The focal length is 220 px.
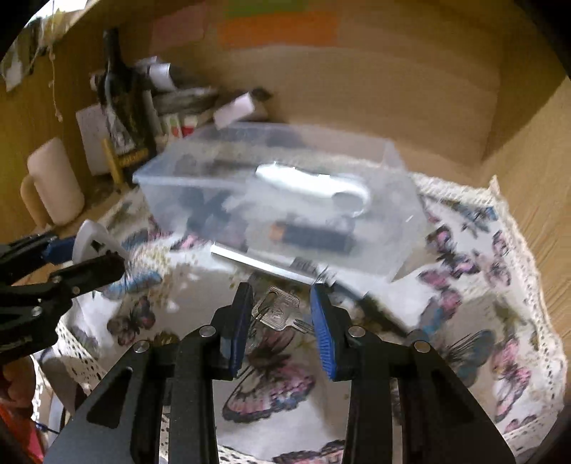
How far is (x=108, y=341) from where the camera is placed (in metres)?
0.131

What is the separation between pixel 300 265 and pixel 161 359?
14.5 centimetres

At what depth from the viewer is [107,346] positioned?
0.416 ft

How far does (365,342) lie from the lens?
6.9 centimetres

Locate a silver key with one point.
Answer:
(277, 312)

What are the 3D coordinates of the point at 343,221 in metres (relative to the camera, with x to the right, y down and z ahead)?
(0.046, -0.011, 0.153)

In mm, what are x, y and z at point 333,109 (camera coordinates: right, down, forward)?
(93, -219, 328)

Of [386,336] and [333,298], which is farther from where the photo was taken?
[333,298]

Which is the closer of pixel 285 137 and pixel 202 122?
pixel 285 137

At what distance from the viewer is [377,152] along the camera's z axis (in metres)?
0.255

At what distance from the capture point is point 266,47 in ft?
0.894

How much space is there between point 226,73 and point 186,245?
0.332 meters

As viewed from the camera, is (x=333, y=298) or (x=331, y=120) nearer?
(x=333, y=298)

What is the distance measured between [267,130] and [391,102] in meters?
0.222

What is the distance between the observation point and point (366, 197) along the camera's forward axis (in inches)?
8.35

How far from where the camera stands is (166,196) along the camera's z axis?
0.184 metres

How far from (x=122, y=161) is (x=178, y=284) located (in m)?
0.248

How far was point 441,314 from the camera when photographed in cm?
14.6
